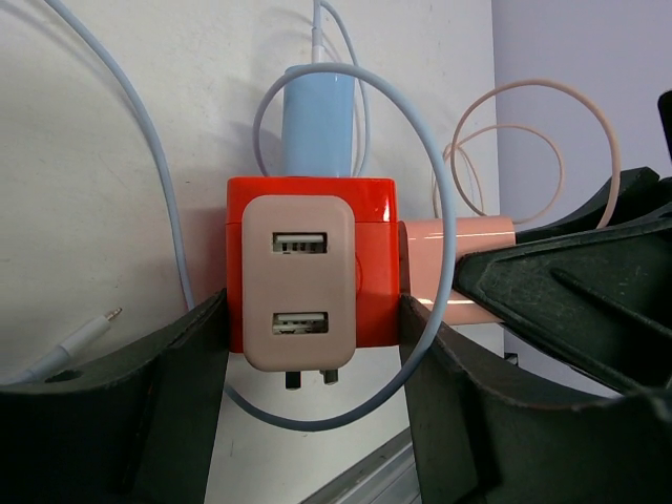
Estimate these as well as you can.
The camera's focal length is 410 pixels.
the spot at x=380, y=464 z-depth = 29.2 centimetres
the spot at x=139, y=243 depth value = 14.8 centimetres
estimated depth of the spot at x=473, y=359 = 8.8 centimetres
more distant of the spot at x=572, y=30 / the spot at x=213, y=175 = the spot at x=572, y=30
sensor-to-spot at x=571, y=91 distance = 66.2 centimetres
the spot at x=26, y=251 depth from viewpoint = 11.9 centimetres
